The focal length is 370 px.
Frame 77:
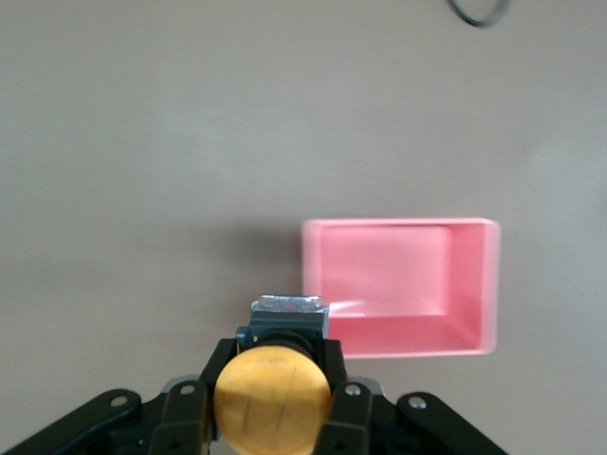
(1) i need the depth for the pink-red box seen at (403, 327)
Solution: 34.0 cm
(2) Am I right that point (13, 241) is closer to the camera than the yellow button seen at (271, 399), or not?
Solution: no
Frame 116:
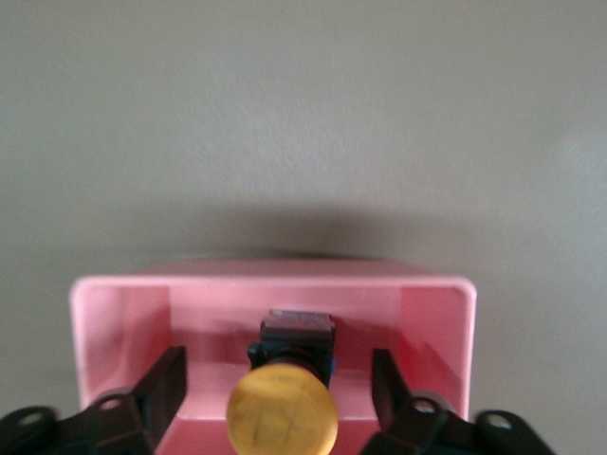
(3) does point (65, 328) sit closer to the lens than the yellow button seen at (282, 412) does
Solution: no
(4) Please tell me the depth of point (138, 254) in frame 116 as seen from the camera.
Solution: 20.4 cm
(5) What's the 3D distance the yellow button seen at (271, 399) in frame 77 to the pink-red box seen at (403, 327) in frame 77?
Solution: 24.9 cm
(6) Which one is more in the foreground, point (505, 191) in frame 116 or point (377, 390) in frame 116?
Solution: point (377, 390) in frame 116
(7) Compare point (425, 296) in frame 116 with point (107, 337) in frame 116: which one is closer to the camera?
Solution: point (107, 337) in frame 116
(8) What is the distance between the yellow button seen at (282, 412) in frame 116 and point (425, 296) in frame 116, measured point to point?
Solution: 9.2 cm
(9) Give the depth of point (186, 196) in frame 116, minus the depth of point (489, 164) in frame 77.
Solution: -14.9 cm
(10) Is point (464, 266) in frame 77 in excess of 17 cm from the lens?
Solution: yes
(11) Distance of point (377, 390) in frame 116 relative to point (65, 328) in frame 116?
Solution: 17.9 cm
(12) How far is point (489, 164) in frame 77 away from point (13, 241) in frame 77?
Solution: 45.3 cm
